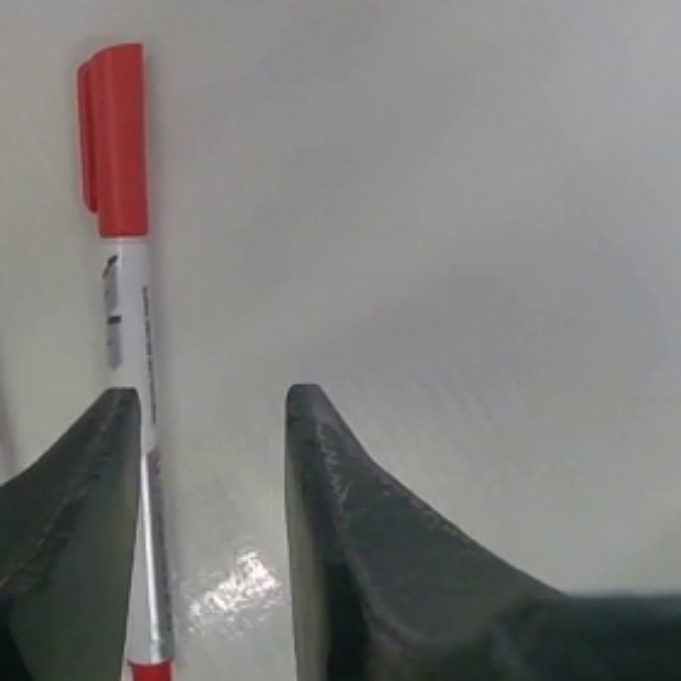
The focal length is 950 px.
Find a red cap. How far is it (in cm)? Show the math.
Location: (115, 188)
Opposite edges: (110, 47), (115, 237)
Size in the image = sqrt((115 - 110)^2 + (237 - 47)^2) = 190 px
True size ≈ 4.0 cm
Depth = focal length * true size / size in the image = 950 * 4.0 / 190 = 20.0 cm
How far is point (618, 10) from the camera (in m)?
0.244
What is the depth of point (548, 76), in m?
0.239
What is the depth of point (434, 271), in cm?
23.1
